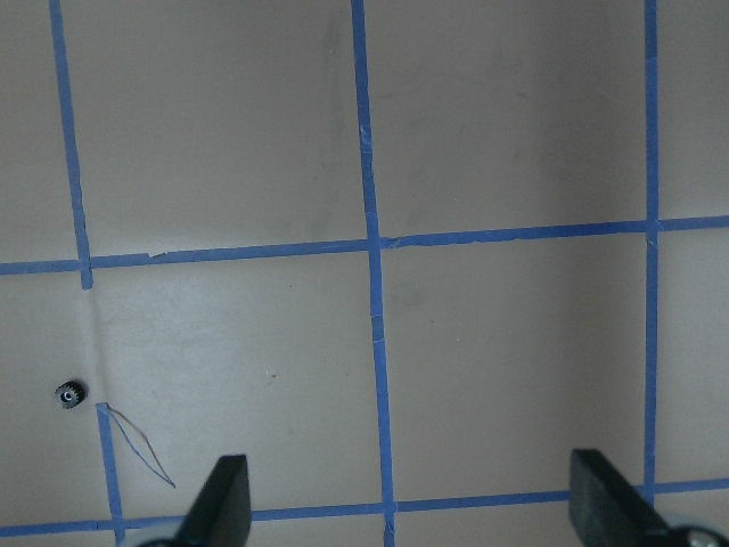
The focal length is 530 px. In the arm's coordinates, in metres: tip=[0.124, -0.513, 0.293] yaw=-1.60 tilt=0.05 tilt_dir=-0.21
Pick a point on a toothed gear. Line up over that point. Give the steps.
Toothed gear: at (70, 393)
Going straight down, the gripper lands at: (378, 319)
Gap right in the picture ~ -0.266 m
Gap up in the picture ~ -0.058 m
Picture right, in the arm's axes = (cos(yaw), sin(yaw)) = (cos(-1.60), sin(-1.60)) = (-0.029, -1.000)
Picture up, in the arm's axes = (-sin(yaw), cos(yaw)) = (1.000, -0.029)
Move = gap right * picture right + gap up * picture up = -0.266 * (-0.029, -1.000) + (-0.058) * (1.000, -0.029) = (-0.050, 0.268) m
New position = tip + move = (0.124, -0.513) + (-0.050, 0.268) = (0.074, -0.245) m
Distance to move = sqrt((-0.050)**2 + 0.268**2) = 0.273 m
Lined up already (within 0.02 m)? 0.273 >= 0.02, so no
